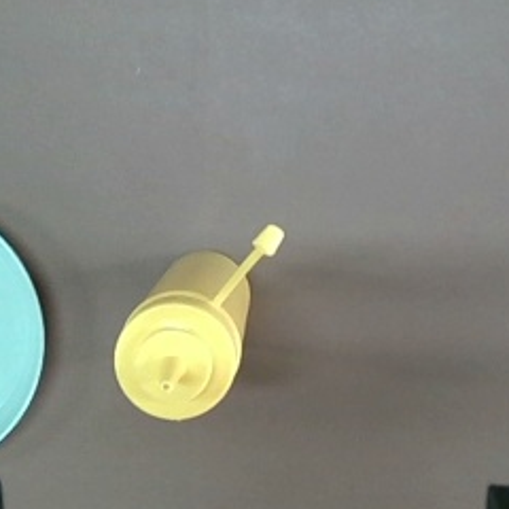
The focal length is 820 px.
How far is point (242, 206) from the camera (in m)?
0.570
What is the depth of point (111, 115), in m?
0.565
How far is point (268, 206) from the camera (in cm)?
57.0
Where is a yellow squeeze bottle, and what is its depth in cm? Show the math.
Position in the image: (177, 361)
Edge pixels: (148, 298), (242, 330)
Size in the image = √((242 − 148)² + (330 − 298)²) = 99 px
Physical size ≈ 5.2 cm
Depth = focal length × physical size / size in the image = 820 × 5.2 / 99 = 43.1 cm
